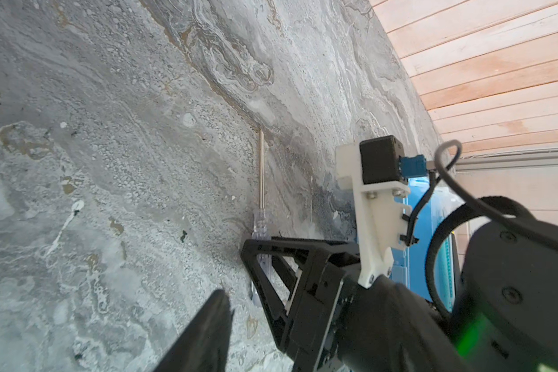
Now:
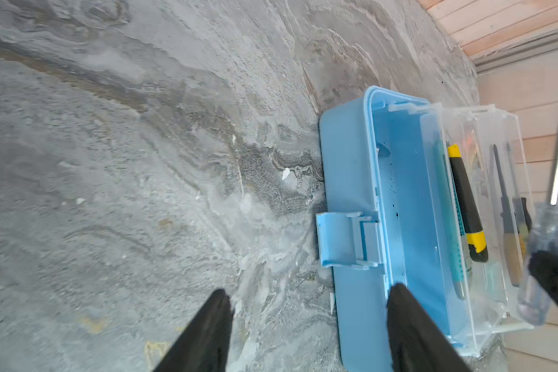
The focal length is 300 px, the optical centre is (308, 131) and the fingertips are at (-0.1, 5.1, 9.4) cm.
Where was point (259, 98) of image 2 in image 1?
[328, 153]
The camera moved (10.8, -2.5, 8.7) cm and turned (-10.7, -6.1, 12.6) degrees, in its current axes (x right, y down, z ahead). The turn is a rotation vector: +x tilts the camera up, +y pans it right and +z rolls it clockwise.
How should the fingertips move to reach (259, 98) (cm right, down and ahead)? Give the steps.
Same point in image 1: (328, 153)
Lens distortion: small
With the camera's turn undone = (328, 153) rotated by (10.7, 6.1, -12.6) degrees = (359, 89)
Parallax in x = 359 - 259 = 100 px
Pixels from centre = 359 - 308 = 51 px
Depth = (focal length × move right - pixels from centre × move ahead) / parallax = (300 × 10.8 - 51 × 8.7) / 100 = (3240 - 443.7) / 100 = 2796.3 / 100 = 28.0 cm
Right of the camera = (x - centre x) × depth / focal length = (259 - 308) × 28.0 / 300 = -4.6 cm
Down from the camera = (y - centre y) × depth / focal length = (98 - 131) × 28.0 / 300 = -3.1 cm
From the fingertips = (right, down, depth) - fingertips = (-4.6, -3.1, 28.0) - (-0.1, 5.1, 9.4) = (-4.5, -8.2, 18.6) cm
Between the fingers? no
